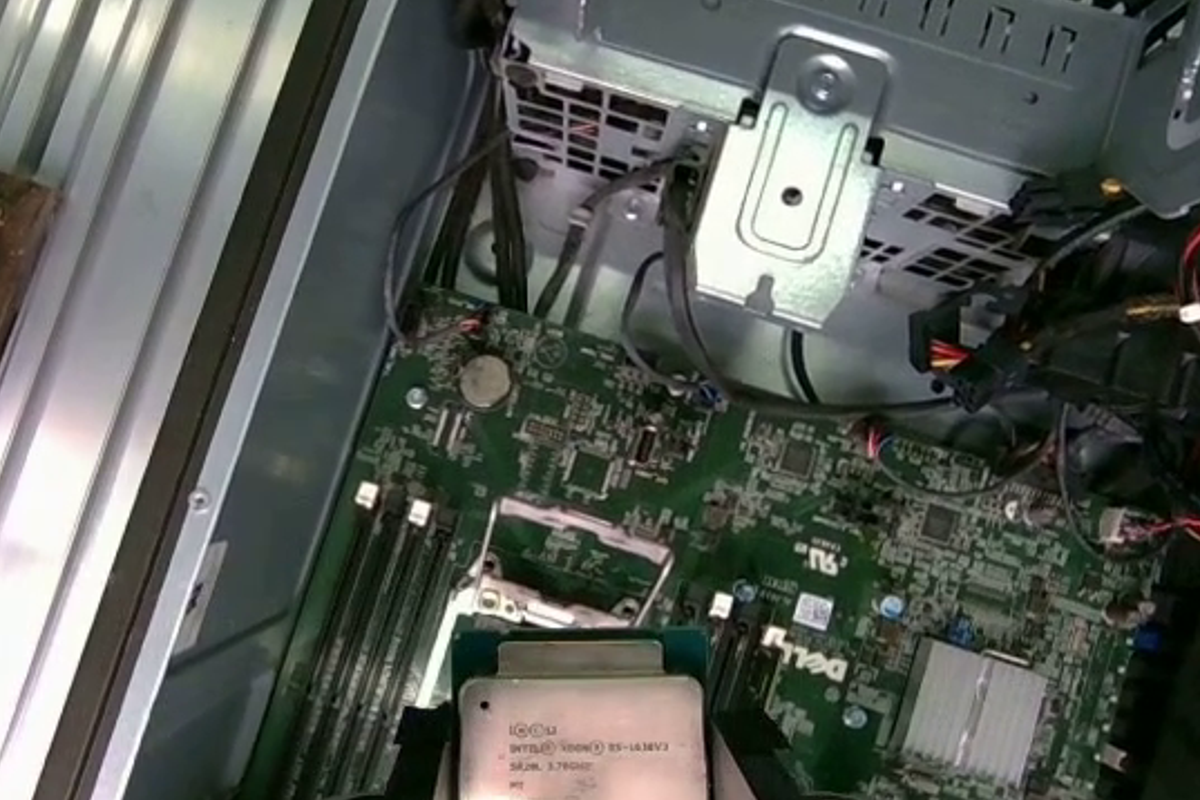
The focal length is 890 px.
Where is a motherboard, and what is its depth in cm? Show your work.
Location: (932, 642)
Edge pixels: (325, 541), (1107, 765)
Size in pixels = √((1107 - 325)² + (765 - 541)²) = 813 px
True size ≈ 30.4 cm
Depth = focal length × true size / size in pixels = 890 × 30.4 / 813 = 33.3 cm
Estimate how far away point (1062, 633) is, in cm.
32.9
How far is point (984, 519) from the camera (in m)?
0.334
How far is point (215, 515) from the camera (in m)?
0.193
